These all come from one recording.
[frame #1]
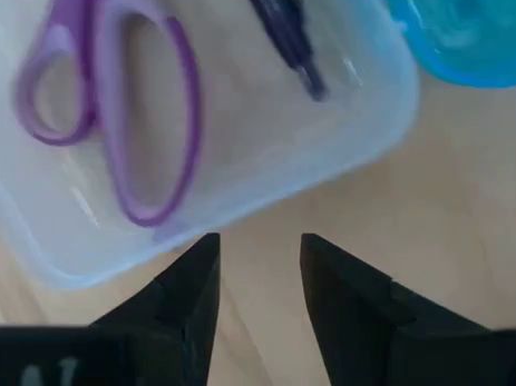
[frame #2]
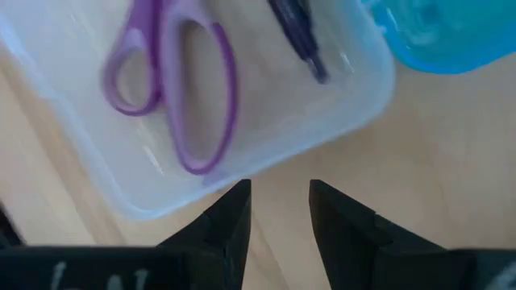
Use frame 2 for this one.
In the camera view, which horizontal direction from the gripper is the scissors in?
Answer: left
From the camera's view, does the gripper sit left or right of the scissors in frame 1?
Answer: right
